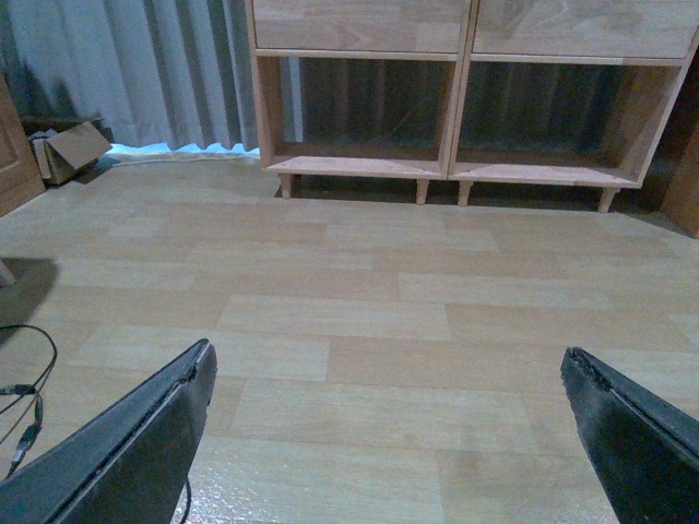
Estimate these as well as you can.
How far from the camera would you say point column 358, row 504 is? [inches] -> 23.5 inches
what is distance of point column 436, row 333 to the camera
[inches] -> 35.4 inches
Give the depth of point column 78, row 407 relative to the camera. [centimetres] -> 72.7 centimetres
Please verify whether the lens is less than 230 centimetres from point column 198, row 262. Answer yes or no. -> yes
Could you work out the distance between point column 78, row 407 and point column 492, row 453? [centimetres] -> 68.1 centimetres
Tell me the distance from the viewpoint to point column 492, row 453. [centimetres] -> 66.7 centimetres
